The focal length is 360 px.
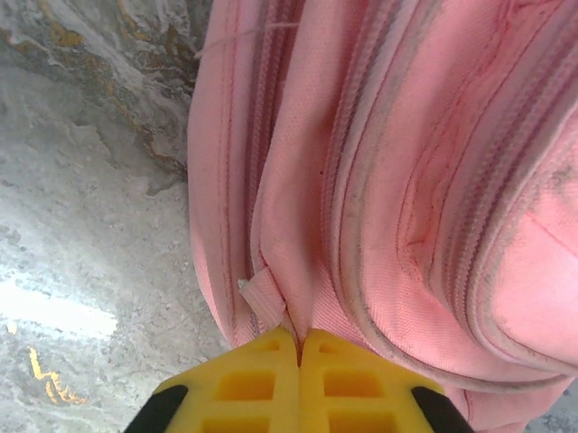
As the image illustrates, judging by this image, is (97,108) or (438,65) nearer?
(438,65)

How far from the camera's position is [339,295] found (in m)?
0.101

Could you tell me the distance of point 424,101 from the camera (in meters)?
0.086

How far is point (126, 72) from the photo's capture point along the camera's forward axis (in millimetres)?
110

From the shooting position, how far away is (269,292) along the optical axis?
9.1cm

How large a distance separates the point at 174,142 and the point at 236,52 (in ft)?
0.148

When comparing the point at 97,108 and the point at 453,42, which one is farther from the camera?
the point at 97,108

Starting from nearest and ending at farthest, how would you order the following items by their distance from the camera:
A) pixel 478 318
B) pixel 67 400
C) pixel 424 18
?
1. pixel 424 18
2. pixel 478 318
3. pixel 67 400

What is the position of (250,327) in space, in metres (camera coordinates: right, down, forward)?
(-0.014, 0.036, 0.114)

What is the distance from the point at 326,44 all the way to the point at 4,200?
10.2 centimetres

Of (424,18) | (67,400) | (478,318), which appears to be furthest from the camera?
(67,400)

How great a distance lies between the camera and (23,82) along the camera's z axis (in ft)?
0.320

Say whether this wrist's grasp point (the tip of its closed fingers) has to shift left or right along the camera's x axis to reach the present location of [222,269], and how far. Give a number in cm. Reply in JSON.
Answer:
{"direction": "left", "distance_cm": 2.3}

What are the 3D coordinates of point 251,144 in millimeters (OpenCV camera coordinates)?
(-12, -21, 101)

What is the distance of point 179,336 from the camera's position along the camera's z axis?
15.3 centimetres

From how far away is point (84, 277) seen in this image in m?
0.123

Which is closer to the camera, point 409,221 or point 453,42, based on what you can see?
point 453,42

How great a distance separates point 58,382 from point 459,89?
16.5 centimetres

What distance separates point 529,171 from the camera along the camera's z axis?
0.075 m

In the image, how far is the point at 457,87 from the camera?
3.46 inches

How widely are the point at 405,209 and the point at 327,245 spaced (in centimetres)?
2.4

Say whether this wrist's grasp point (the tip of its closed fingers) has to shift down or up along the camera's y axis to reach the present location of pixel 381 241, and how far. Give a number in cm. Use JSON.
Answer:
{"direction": "up", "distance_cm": 2.8}

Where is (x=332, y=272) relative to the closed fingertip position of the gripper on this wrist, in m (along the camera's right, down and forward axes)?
(0.010, -0.019, 0.006)

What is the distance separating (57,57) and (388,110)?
93 mm

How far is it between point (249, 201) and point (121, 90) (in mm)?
55

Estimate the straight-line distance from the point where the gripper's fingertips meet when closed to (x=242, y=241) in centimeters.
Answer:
3.6

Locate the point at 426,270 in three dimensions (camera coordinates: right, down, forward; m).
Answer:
(0.039, 0.016, 0.103)
